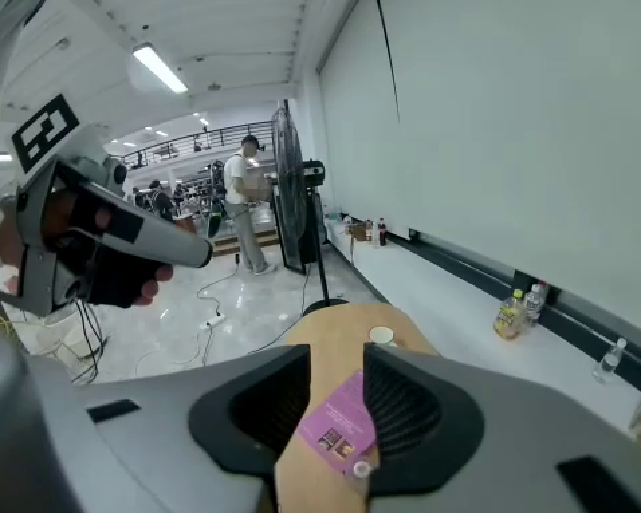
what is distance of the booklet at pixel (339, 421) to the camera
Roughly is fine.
0.4 m.
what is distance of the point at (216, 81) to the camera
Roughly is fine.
2.5 m.
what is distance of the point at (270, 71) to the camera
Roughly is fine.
2.6 m.
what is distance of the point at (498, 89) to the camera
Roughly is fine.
0.5 m.
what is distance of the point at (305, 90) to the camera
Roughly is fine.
2.5 m.
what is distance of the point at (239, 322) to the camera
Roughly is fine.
1.7 m.
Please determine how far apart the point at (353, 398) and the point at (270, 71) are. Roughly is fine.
4.1 m or so.
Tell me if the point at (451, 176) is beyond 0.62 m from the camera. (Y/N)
Y
